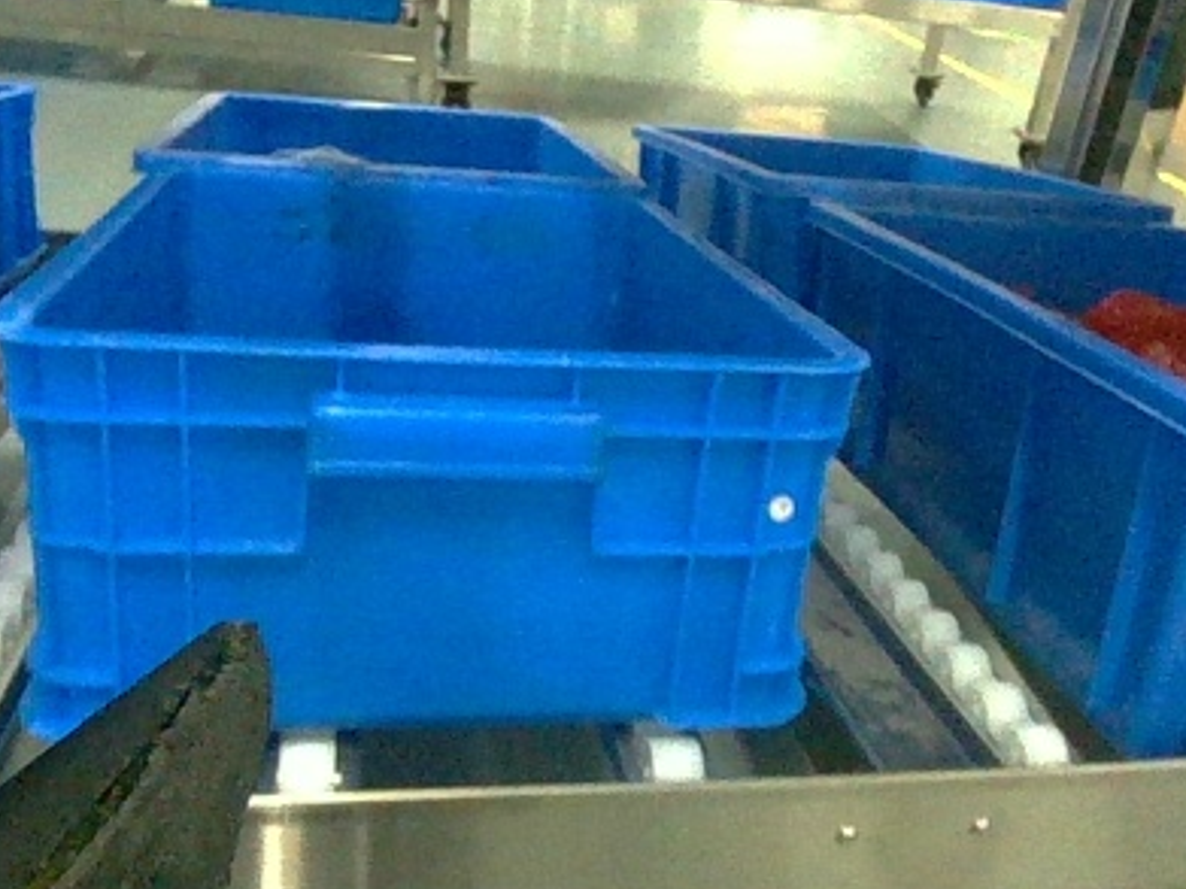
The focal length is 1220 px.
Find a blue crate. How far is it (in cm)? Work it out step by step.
Pixel: (480, 435)
Opposite edges: (27, 453), (834, 442)
Size in pixels = sqrt((834 - 27)**2 + (453 - 442)**2) = 807 px
True size ~ 29.3 cm
Distance from the camera = focal length * true size / size in pixels = 1220 * 29.3 / 807 = 44.3 cm
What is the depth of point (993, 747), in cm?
55.5
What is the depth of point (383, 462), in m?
0.42
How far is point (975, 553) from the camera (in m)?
0.68
